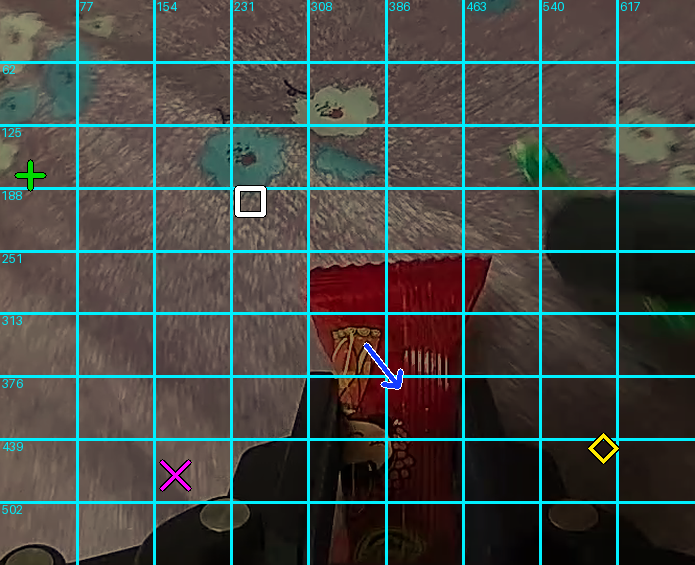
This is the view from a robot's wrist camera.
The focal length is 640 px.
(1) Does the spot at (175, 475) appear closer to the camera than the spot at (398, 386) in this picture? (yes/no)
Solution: No.
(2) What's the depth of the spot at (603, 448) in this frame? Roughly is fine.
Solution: 14 cm.
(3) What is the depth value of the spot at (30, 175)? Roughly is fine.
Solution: 18 cm.
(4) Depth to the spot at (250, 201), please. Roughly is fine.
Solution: 17 cm.
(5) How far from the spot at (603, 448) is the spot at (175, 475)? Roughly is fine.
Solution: 10 cm.
